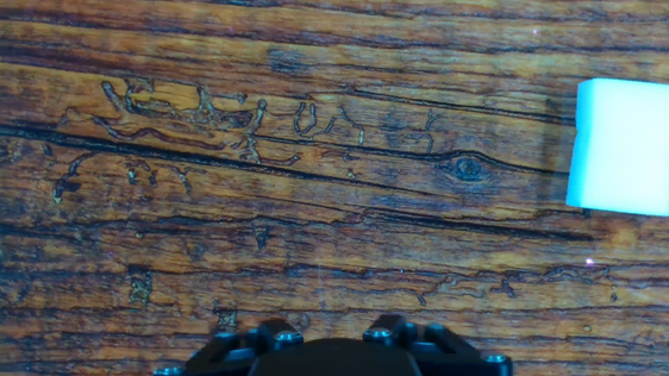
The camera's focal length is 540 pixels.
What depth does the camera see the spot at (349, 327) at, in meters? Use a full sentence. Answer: In this image, the depth of the spot at (349, 327) is roughly 0.445 m.
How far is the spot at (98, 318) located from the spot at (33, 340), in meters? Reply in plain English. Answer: Straight-line distance, the spot at (98, 318) to the spot at (33, 340): 0.058 m.
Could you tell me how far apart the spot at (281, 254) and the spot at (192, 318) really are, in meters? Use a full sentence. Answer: Measured in 3D, the distance from the spot at (281, 254) to the spot at (192, 318) is 0.092 m.
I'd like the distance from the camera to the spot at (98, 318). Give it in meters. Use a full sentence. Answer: The range from the camera to the spot at (98, 318) is 0.450 m.
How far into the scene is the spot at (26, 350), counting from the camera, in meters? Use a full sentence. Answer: The estimated depth of the spot at (26, 350) from the camera is 0.451 m.
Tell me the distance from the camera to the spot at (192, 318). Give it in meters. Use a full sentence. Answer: From the look of it, the spot at (192, 318) is 0.449 m from the camera.
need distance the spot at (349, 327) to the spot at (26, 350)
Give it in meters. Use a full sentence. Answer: Taking depth into account, the spot at (349, 327) and the spot at (26, 350) are 0.270 m apart.
